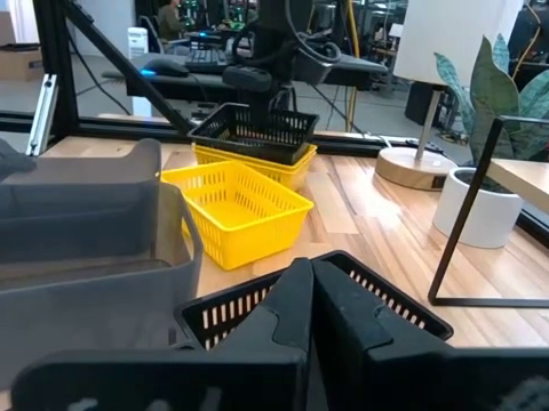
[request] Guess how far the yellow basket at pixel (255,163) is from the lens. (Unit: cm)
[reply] Somewhere near 50.0 cm.
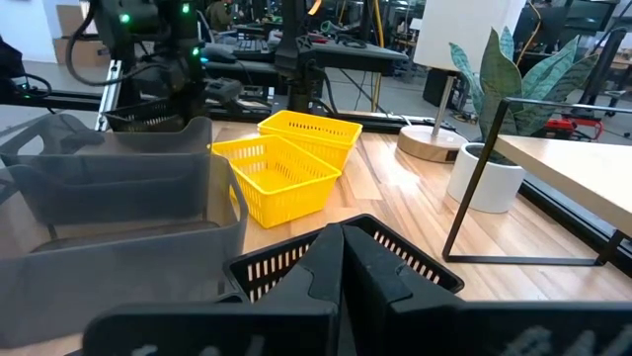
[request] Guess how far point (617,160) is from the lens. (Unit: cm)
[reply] Somewhere near 26.0 cm.
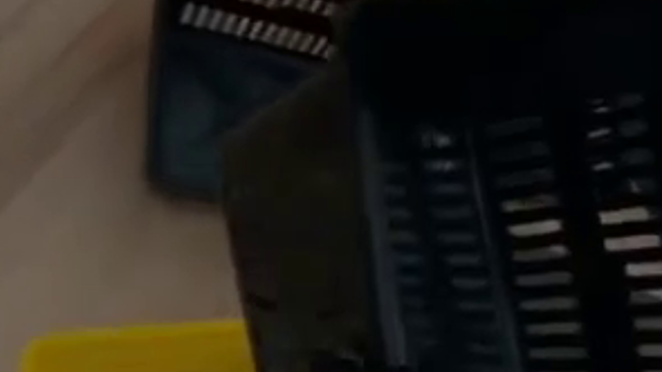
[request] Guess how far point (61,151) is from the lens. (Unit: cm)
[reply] Somewhere near 32.5 cm.
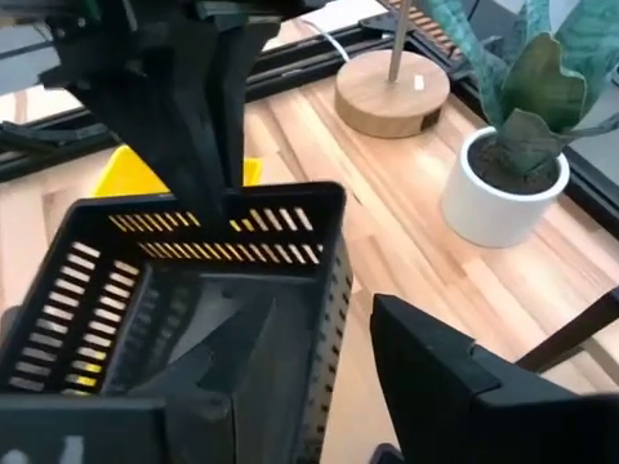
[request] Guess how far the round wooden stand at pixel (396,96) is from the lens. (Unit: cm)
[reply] Somewhere near 52.8 cm.
